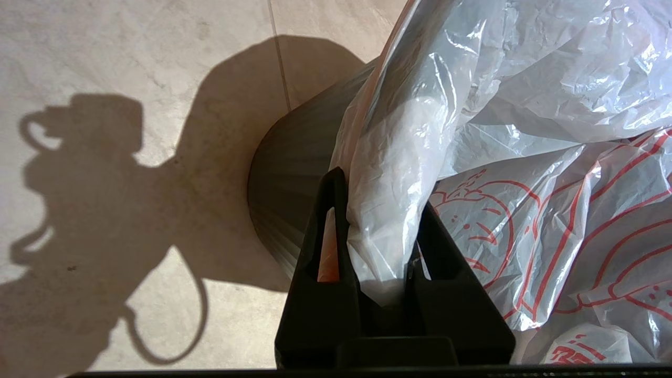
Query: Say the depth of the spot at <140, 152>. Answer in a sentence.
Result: The spot at <140, 152> is at a depth of 31.1 cm.
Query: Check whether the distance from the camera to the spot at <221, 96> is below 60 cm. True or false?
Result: True.
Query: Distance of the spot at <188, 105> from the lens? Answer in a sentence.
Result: The distance between the lens and the spot at <188, 105> is 32.5 cm.
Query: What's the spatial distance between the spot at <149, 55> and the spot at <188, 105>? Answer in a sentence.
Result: Measured in 3D, the distance from the spot at <149, 55> to the spot at <188, 105> is 5.2 cm.
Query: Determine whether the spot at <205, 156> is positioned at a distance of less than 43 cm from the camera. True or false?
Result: True.
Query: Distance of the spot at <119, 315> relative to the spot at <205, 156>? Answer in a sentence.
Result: The vector from the spot at <205, 156> to the spot at <119, 315> has a length of 16.8 cm.
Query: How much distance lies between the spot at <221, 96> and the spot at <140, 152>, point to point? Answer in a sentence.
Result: The segment joining the spot at <221, 96> and the spot at <140, 152> has a length of 9.1 cm.
